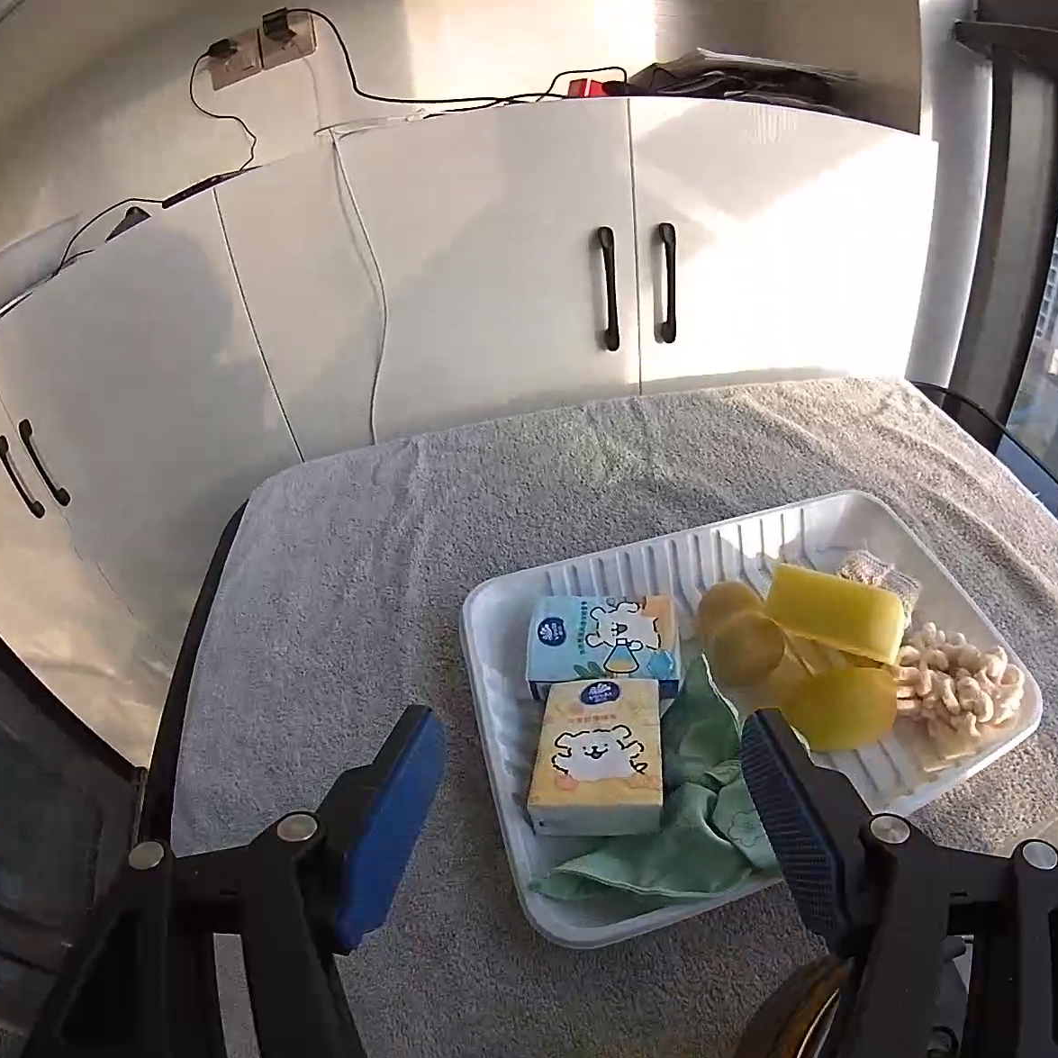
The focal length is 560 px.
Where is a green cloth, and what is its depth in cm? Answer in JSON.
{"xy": [685, 838], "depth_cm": 18.3}
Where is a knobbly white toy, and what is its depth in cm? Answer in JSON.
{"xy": [955, 685], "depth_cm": 22.8}
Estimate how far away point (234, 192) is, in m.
0.327
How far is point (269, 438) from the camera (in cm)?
51.2
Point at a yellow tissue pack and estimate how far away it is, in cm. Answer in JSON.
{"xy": [595, 766], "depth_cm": 21.1}
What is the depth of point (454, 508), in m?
0.396
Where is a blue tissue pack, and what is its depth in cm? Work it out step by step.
Position in the image: (595, 640)
Endpoints: (526, 649), (676, 642)
Apparent size = sqrt((676 - 526)^2 + (649 - 642)^2) = 150 px
Physical size: about 7.3 cm
Depth = focal length * physical size / apparent size = 560 * 7.3 / 150 = 27.3 cm
